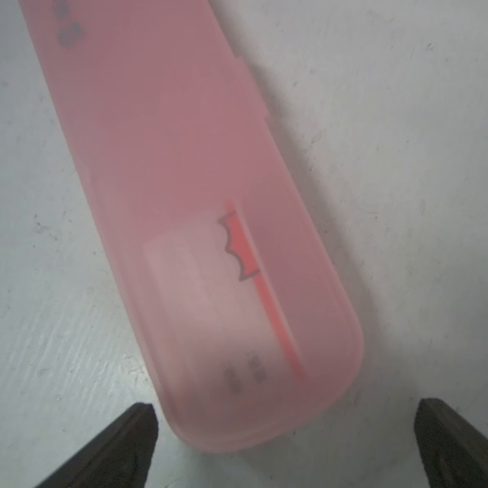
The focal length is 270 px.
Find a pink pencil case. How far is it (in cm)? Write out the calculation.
Pixel: (244, 317)
Edges: (100, 236), (286, 167)
Apparent span = sqrt((286 - 100)**2 + (236 - 167)**2) = 198 px
Physical span ~ 8.5 cm
Depth = focal length * physical span / apparent span = 270 * 8.5 / 198 = 11.6 cm
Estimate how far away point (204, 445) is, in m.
0.10
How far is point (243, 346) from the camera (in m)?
0.11
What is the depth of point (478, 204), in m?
0.11
